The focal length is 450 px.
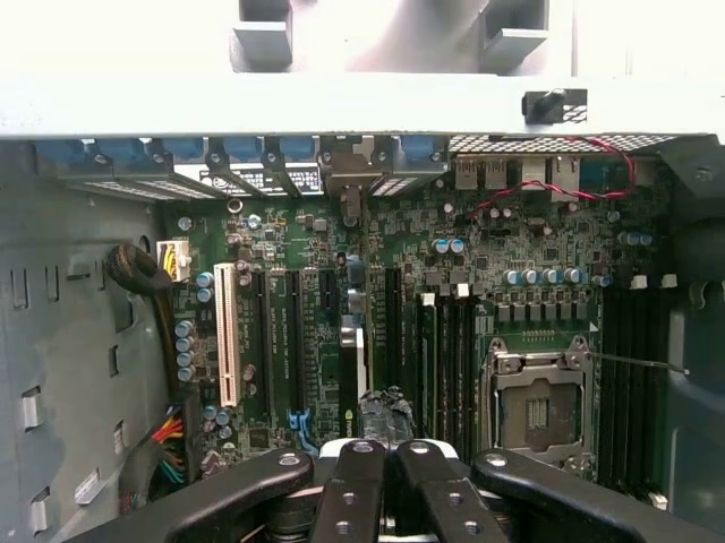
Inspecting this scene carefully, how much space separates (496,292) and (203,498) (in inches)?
9.23

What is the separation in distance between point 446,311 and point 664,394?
162mm

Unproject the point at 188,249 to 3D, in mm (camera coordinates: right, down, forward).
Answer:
(-104, -16, 268)

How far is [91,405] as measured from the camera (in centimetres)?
19.4

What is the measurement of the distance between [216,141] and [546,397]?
0.828 feet

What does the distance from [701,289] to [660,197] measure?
0.063m

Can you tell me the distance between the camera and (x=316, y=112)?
123 millimetres

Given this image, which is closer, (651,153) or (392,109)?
(392,109)

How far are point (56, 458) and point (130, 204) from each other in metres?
0.128

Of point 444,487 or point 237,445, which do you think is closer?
point 444,487

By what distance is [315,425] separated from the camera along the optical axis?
285 mm

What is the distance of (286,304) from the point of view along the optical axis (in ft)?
0.909

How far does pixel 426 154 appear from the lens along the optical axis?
161 millimetres

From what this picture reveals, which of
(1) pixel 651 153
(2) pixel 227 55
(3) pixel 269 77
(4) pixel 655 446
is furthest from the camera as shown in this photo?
(4) pixel 655 446

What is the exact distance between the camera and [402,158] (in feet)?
0.549

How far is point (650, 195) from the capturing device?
0.286 meters

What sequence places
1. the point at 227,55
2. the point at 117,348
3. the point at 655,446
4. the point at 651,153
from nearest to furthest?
the point at 117,348
the point at 651,153
the point at 227,55
the point at 655,446

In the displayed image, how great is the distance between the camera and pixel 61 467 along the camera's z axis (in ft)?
0.563

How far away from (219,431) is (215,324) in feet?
0.225

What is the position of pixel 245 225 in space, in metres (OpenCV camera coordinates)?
(-0.071, -0.031, 0.272)

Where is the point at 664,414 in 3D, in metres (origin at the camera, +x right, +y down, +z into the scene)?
(0.205, 0.093, 0.298)

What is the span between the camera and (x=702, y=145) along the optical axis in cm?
20.8

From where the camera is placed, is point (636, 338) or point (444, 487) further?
point (636, 338)
